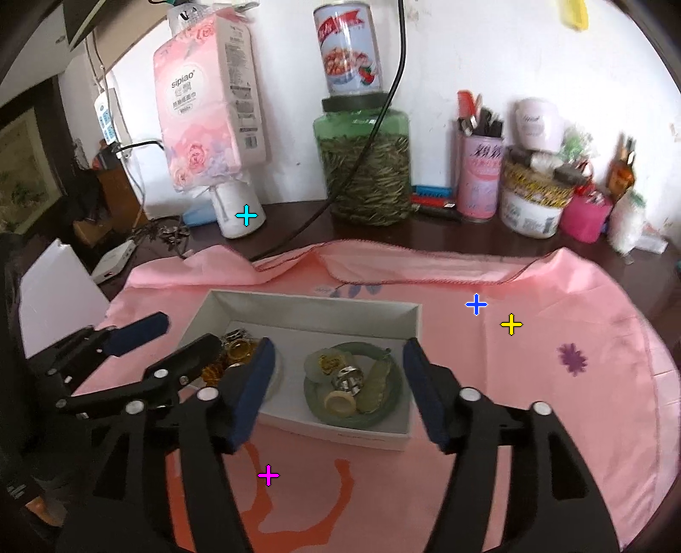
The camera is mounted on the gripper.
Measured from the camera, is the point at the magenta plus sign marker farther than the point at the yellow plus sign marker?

no

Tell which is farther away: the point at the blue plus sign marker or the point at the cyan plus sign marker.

point at the cyan plus sign marker

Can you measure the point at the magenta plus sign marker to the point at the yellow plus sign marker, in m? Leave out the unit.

0.231

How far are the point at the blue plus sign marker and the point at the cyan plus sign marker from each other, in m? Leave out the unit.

0.327

